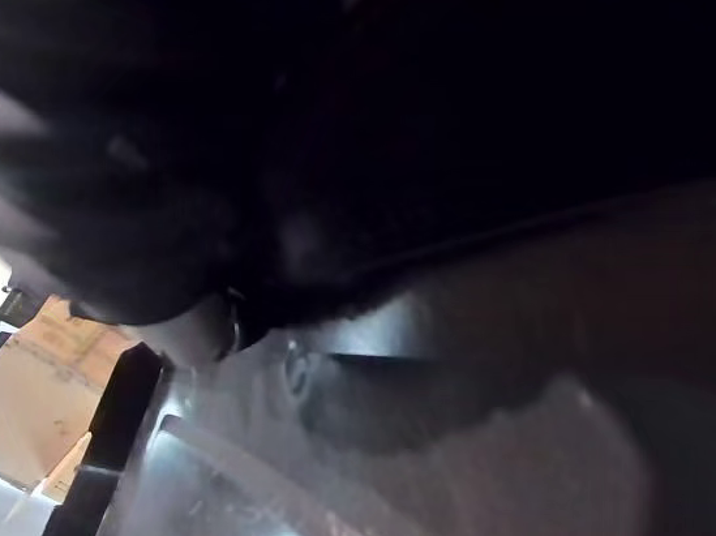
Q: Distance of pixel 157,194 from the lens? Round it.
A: about 6 cm
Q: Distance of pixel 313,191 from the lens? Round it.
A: about 8 cm
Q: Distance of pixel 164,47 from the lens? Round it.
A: about 5 cm
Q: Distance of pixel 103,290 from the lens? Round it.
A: about 7 cm
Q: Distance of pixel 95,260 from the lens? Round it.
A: about 6 cm
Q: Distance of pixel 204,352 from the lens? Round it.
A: about 9 cm
